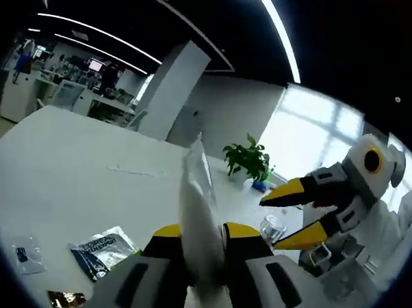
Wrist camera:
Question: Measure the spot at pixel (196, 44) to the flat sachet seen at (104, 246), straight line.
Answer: Around 3.66 metres, point to point.

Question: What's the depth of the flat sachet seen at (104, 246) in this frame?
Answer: Looks like 0.15 metres.

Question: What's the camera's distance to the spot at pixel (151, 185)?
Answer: About 0.43 metres from the camera.

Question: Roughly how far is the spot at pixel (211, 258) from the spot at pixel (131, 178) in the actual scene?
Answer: ~0.41 metres

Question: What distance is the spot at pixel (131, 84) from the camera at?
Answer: 4.33 metres or so.

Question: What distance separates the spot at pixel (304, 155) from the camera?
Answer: I'd say 1.98 metres.

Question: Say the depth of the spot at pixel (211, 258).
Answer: Looks like 0.06 metres.

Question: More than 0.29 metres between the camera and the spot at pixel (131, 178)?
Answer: yes

